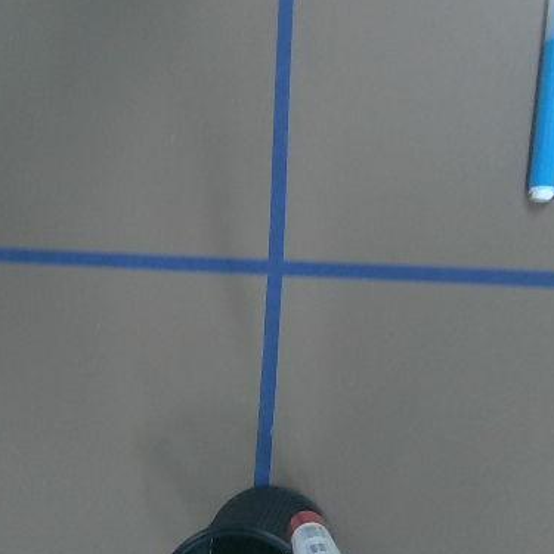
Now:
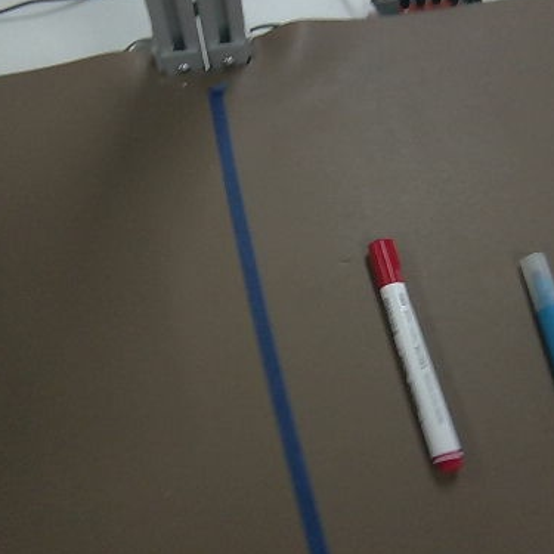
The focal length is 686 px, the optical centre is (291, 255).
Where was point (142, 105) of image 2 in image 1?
out of view
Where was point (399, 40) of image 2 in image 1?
out of view
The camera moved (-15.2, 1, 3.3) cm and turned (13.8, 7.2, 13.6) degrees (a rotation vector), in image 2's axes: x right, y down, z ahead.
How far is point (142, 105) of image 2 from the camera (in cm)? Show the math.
Match in image 1: out of view, so can't triangulate
Depth by eye: about 50.4 cm
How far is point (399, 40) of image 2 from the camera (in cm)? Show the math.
Match in image 1: out of view, so can't triangulate
Depth by eye: about 51.1 cm
